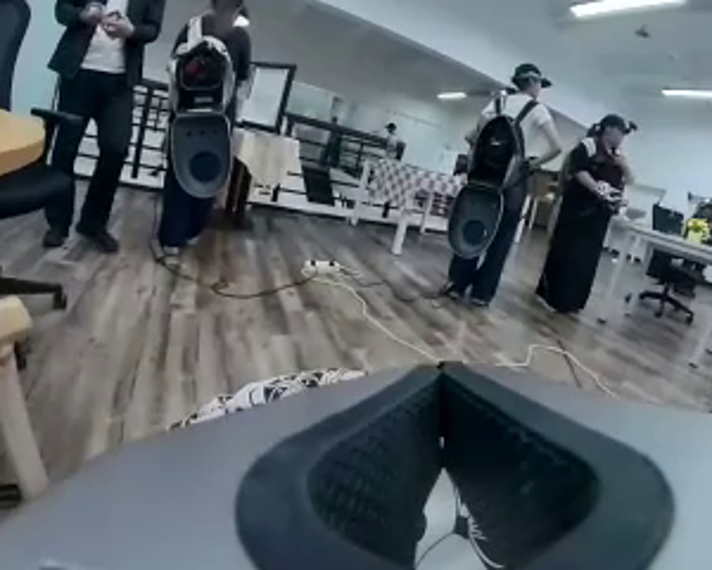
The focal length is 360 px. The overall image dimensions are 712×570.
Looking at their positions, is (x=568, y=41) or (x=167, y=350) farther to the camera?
(x=568, y=41)

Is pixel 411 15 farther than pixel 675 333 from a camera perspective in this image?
Yes

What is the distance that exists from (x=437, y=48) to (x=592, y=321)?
320.9 cm

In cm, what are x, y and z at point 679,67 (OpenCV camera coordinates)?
(458.9, -284.4, 312.2)

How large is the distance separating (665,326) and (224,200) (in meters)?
3.846

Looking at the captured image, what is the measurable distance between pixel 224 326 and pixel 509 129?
1789mm

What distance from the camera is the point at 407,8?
2.975 meters

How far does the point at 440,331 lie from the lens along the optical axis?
1.819 m

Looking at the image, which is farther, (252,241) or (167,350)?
(252,241)

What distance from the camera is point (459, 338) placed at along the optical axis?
1784mm

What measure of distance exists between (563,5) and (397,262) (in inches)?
161.14

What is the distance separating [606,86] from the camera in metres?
4.324

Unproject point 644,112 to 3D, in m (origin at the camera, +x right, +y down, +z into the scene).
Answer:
(4.691, -2.584, 4.157)

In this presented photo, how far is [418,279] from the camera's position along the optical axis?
251.3cm

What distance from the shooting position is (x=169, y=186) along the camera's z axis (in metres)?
1.849

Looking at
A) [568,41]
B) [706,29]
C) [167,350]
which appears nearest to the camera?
[167,350]

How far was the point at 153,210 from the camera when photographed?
256.2 cm

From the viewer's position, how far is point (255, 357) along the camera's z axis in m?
1.355

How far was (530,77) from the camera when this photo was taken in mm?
1808

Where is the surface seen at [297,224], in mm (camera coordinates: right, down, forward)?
(-523, -520, 3187)

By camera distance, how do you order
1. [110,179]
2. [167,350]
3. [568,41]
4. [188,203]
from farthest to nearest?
[568,41] → [188,203] → [110,179] → [167,350]

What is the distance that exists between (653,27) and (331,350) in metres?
5.040

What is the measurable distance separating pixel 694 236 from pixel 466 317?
1.707 m
